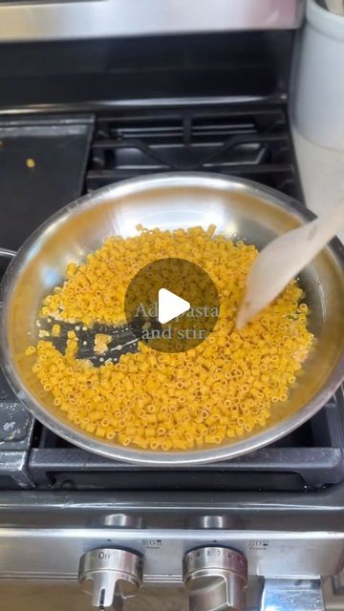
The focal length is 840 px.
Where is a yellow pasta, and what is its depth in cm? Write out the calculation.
Location: (171, 380)
Edge pixels: (28, 348), (306, 351)
Span in pixels = √((306 − 28)² + (351 − 348)²) = 278 px
True span ≈ 25.6 cm
Distance = focal length × true span / span in pixels = 840 × 25.6 / 278 = 77.4 cm
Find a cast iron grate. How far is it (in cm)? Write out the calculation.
Location: (195, 144)
Edge pixels: (92, 144), (290, 144)
Span in pixels = 290 − 92 = 198 px
True span ≈ 23.0 cm
Distance = focal length × true span / span in pixels = 840 × 23.0 / 198 = 97.6 cm
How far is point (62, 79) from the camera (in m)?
0.98
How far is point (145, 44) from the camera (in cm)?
94.7
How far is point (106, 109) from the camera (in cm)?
98.9
